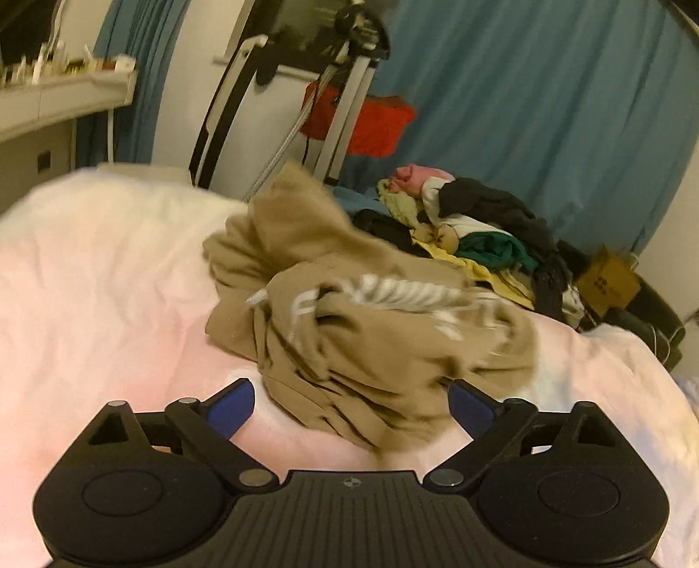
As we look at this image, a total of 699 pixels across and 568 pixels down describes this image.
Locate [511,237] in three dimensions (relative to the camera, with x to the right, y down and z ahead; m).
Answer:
(0.502, -0.226, 0.954)

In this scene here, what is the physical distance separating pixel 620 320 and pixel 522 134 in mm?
852

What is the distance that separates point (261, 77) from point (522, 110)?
1123 mm

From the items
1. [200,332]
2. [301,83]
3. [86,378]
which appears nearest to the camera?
[86,378]

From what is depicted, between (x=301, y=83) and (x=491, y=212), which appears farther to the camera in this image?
(x=301, y=83)

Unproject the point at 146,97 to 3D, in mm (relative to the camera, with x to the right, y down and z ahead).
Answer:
(-960, -960, 1025)

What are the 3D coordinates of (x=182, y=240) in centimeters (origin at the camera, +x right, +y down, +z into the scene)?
(-20.0, -7.6, 33.3)

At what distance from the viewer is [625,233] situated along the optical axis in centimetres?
130.4

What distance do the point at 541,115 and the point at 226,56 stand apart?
4.614 feet

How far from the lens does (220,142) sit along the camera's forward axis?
2.520 feet

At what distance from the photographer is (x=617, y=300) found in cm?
118.3

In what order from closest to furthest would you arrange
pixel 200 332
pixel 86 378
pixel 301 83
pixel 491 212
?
pixel 86 378, pixel 200 332, pixel 491 212, pixel 301 83

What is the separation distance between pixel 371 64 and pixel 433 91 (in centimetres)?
58.3

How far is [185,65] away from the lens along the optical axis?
1.04 meters

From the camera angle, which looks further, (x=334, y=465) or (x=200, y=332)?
(x=200, y=332)

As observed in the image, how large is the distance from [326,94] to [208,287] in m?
0.73

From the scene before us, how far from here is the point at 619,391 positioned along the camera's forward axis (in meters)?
0.44

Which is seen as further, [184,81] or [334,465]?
[184,81]

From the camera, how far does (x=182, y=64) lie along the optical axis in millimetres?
1031

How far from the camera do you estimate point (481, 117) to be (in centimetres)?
111.3

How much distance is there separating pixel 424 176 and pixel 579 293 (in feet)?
3.10

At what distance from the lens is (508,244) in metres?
0.96

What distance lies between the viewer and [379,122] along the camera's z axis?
2.815 feet
